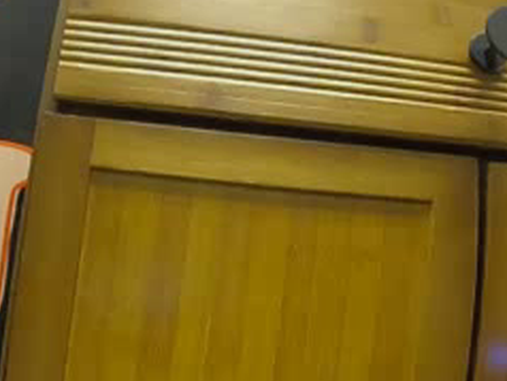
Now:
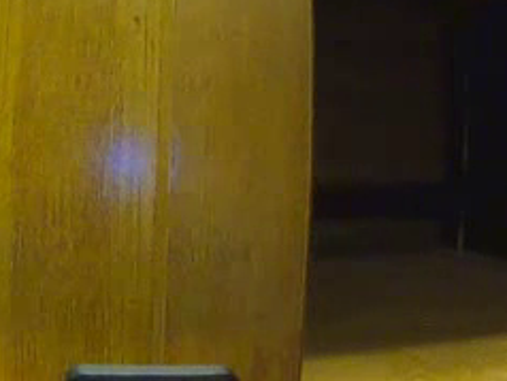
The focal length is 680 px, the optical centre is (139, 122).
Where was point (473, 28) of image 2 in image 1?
out of view
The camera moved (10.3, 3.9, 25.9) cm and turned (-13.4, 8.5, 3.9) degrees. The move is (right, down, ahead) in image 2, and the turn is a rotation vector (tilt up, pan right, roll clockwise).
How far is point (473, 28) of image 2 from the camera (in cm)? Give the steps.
Same point in image 1: out of view, so can't triangulate
Depth by eye ≈ 49.5 cm
